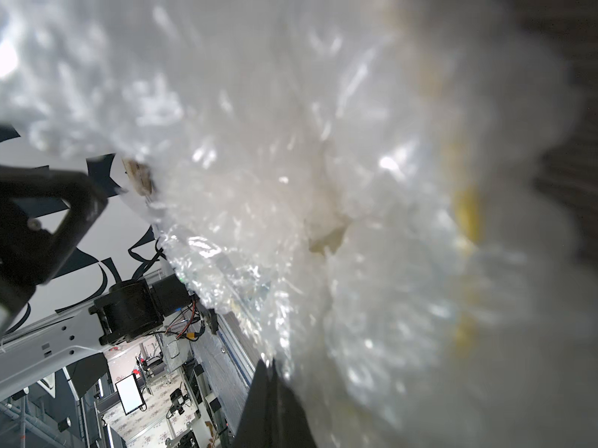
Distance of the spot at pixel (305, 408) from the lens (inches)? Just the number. 3
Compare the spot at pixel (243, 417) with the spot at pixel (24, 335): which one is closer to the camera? spot at pixel (243, 417)
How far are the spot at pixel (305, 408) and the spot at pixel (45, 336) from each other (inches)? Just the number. 17
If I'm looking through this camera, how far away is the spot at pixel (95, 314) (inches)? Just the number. 14
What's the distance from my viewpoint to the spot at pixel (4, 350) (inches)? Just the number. 12
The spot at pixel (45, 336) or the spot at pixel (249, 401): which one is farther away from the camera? spot at pixel (45, 336)
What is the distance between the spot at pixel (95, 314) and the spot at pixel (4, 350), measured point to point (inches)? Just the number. 4
